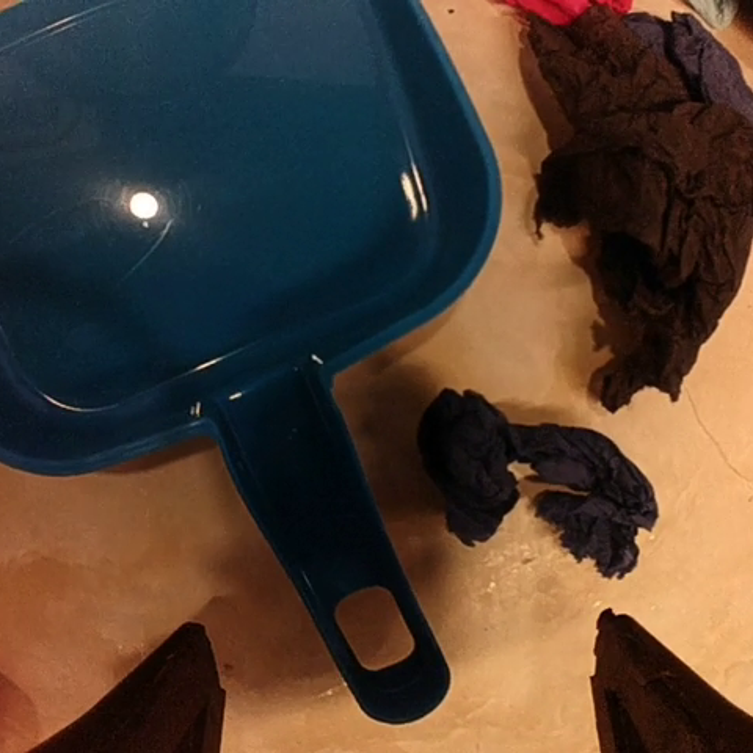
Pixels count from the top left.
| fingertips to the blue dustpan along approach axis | 4.8 cm |
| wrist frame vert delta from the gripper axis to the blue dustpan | Up: 7.2 cm |
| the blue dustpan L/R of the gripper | Left |
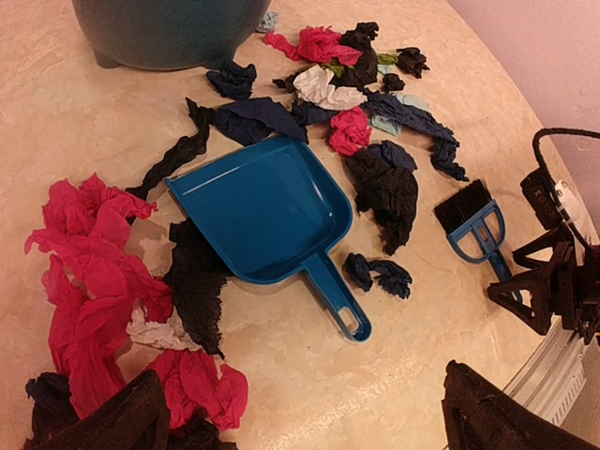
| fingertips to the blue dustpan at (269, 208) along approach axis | 18.6 cm |
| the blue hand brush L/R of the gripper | Right |
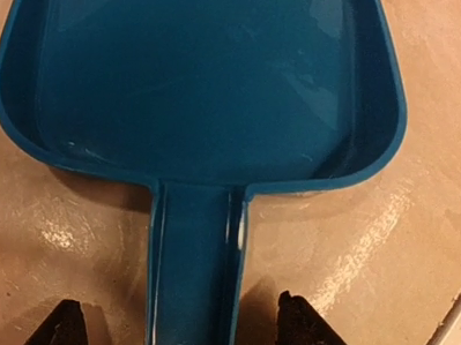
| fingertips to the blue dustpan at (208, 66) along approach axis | 5.8 cm |
